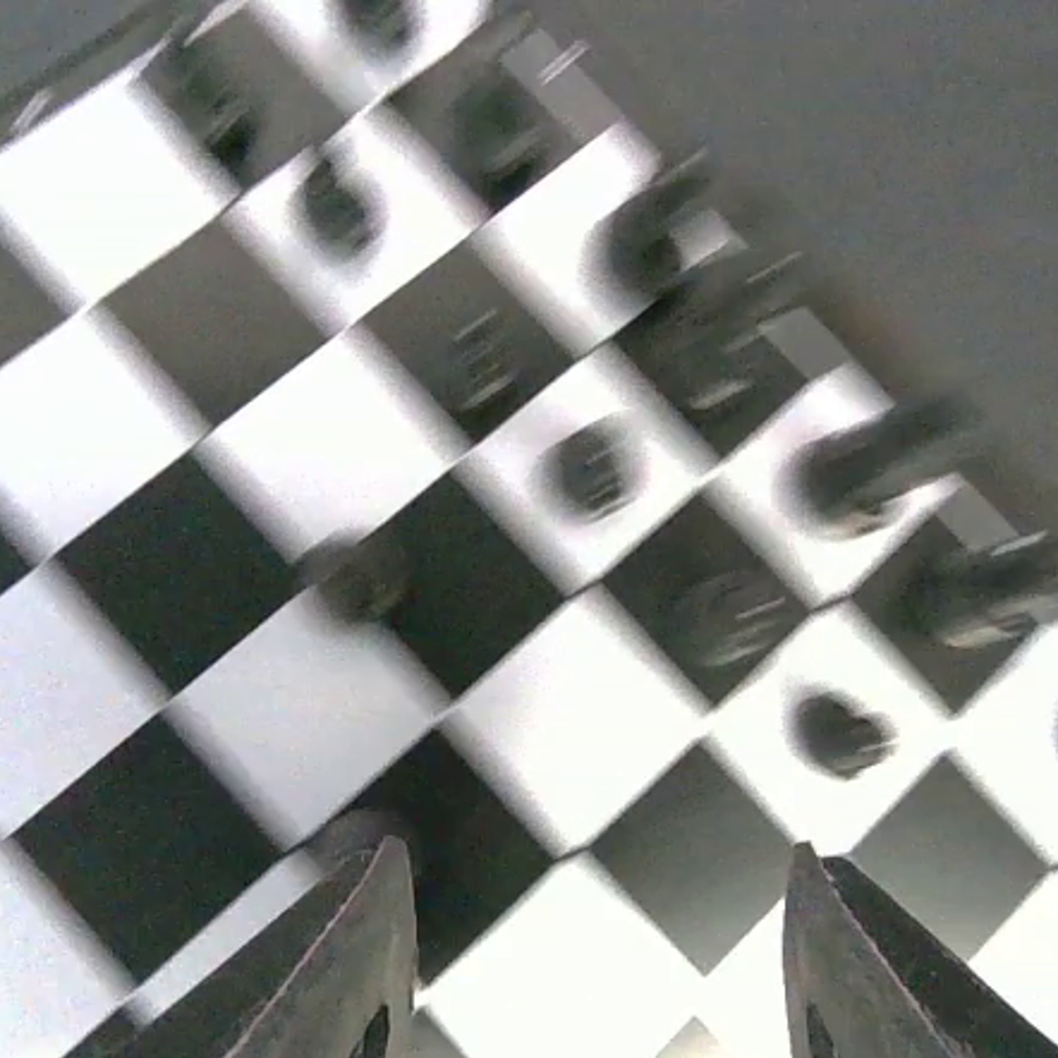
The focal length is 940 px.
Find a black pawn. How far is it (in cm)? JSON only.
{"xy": [841, 740], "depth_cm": 16.0}
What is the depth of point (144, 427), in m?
0.16
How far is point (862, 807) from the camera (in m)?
0.16
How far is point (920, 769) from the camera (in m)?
0.17
